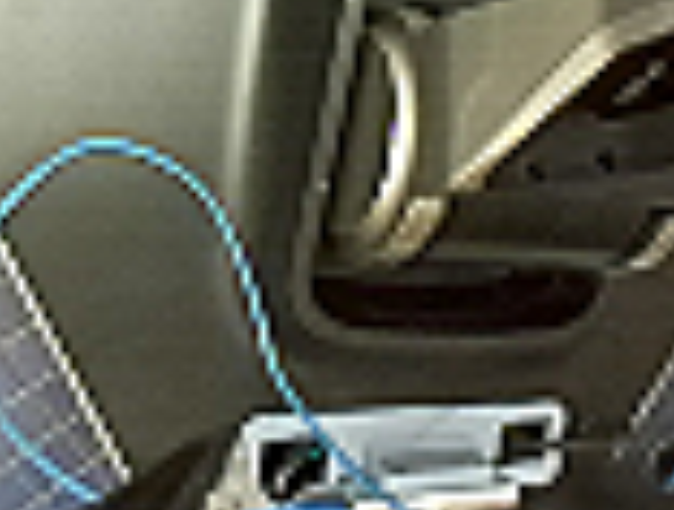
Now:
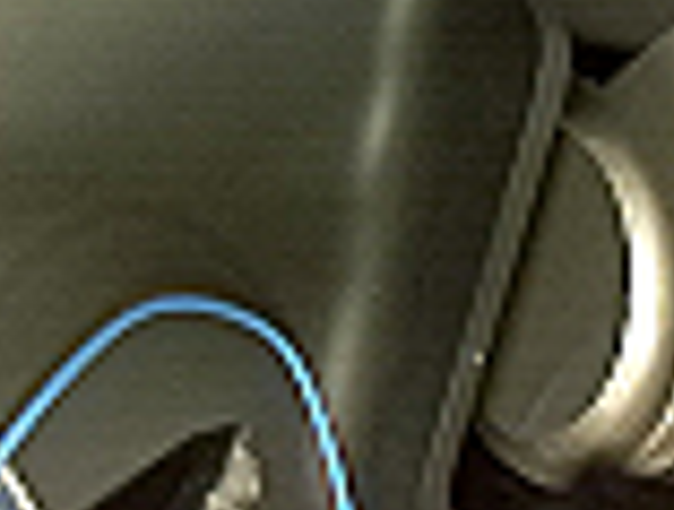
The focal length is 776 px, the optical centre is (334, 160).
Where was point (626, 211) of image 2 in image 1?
[397, 74]
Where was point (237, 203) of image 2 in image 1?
[160, 90]
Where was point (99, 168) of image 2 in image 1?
[68, 63]
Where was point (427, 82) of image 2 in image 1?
[282, 11]
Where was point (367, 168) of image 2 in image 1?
[246, 69]
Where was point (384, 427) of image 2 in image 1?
[266, 248]
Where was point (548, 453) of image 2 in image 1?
[364, 240]
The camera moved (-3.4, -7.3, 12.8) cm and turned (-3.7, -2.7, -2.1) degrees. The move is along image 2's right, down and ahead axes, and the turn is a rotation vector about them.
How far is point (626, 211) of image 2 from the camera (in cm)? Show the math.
In image 1: (397, 74)
Lens distortion: small
Corrected for the turn = (397, 74) rotated by (3.7, 2.7, 2.1) degrees = (439, 25)
Disparity in x = 439 - 626 = -187 px
Pixels from centre = 439 - 334 = 105 px
Depth = (focal length * move right - pixels from centre * move ahead) / disparity = (776 * (-3.4) - 105 * 12.8) / (-187) = (-2638.4 - 1344) / (-187) = -3982.4 / (-187) = 21.3 cm
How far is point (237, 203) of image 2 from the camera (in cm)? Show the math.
In image 1: (160, 90)
Lens distortion: small
Corrected for the turn = (160, 90) rotated by (3.7, 2.7, 2.1) degrees = (200, 34)
Disparity in y = 34 - 203 = -169 px
Pixels from centre = 34 - 160 = -126 px
Depth = (focal length * move down - pixels from centre * move ahead) / disparity = (776 * (-7.3) - (-126) * 12.8) / (-169) = (-5664.8 - (-1612.8)) / (-169) = -4052 / (-169) = 24.0 cm
